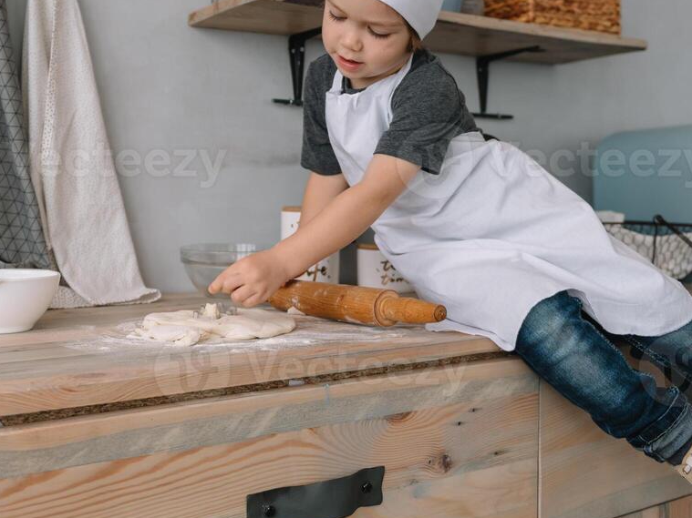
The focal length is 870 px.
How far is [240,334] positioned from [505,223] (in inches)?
17.1

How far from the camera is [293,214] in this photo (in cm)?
148

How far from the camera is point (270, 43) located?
1.61 meters

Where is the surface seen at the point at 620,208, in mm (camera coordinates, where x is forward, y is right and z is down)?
(2030, 612, -117)

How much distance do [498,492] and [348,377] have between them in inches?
11.1

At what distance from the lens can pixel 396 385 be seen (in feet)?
3.36

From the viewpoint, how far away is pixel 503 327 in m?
1.13

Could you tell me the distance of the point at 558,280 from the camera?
1203 mm

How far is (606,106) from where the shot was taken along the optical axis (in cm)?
221

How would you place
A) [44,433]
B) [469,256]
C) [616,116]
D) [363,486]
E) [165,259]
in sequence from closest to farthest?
[44,433] → [363,486] → [469,256] → [165,259] → [616,116]

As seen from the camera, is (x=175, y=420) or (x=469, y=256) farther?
(x=469, y=256)

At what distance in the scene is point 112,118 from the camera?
144 centimetres

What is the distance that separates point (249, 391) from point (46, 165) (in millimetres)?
591

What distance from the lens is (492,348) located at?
1132mm

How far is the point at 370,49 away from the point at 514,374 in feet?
1.54

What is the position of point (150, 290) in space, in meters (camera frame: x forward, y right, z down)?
(1.40, -0.32, 0.05)

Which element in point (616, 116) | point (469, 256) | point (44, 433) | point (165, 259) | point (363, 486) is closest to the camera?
point (44, 433)

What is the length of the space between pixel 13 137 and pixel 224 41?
0.47 m

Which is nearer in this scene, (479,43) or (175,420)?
(175,420)

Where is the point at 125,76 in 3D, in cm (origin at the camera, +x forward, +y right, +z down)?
(144, -38, -31)

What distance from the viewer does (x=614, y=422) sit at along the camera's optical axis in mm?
1145

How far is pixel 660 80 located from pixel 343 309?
1.53m

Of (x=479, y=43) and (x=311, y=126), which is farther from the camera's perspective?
(x=479, y=43)
